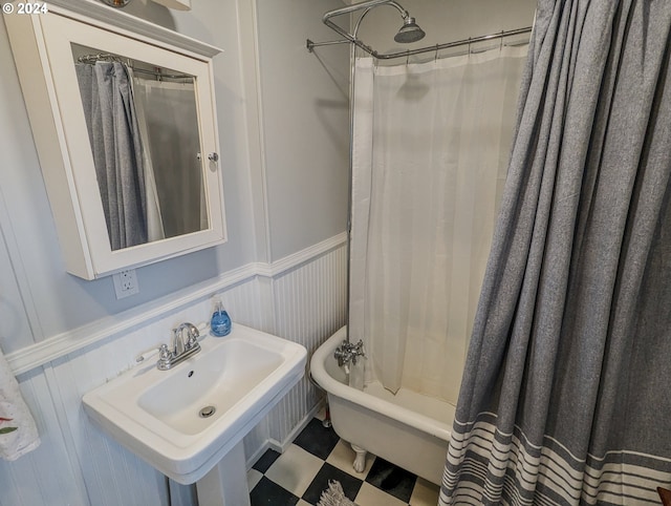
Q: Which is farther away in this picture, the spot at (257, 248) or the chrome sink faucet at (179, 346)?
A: the spot at (257, 248)
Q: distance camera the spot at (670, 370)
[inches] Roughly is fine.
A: around 35 in
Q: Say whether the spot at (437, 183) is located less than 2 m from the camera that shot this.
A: yep
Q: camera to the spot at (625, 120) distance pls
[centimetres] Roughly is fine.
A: around 84 cm
